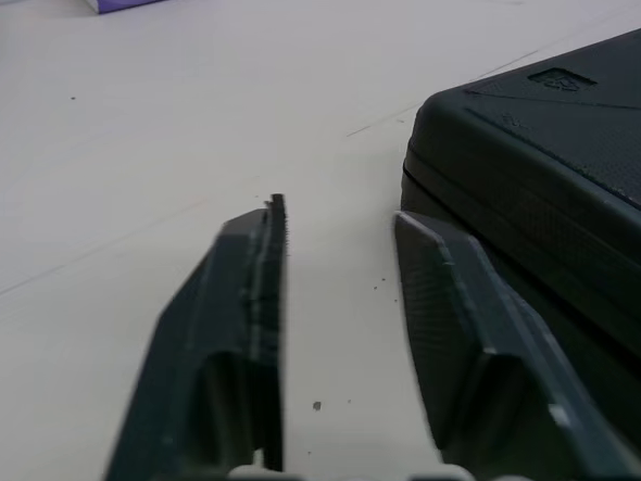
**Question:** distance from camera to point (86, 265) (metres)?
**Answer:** 0.189

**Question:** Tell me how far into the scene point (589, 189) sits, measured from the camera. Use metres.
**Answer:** 0.111

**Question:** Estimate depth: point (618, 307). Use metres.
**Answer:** 0.110

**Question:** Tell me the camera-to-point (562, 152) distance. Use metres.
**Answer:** 0.122

